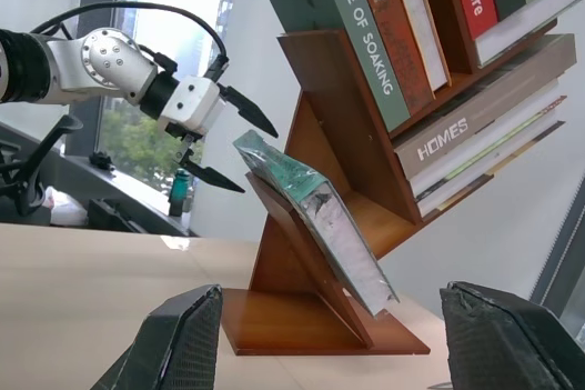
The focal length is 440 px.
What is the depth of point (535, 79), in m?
0.48
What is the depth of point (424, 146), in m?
0.45
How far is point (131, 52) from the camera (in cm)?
42.4
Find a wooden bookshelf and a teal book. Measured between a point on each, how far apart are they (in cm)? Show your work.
Wooden bookshelf: pixel (313, 312), depth ≈ 56.8 cm
Teal book: pixel (311, 193), depth ≈ 35.6 cm
Difference in the image plane ≈ 12.5 cm
Depth difference = 56.8 - 35.6 = 21.2 cm
Distance = sqrt(difference in the image plane^2 + depth difference^2) = sqrt(12.5^2 + 21.2^2) = 24.6 cm
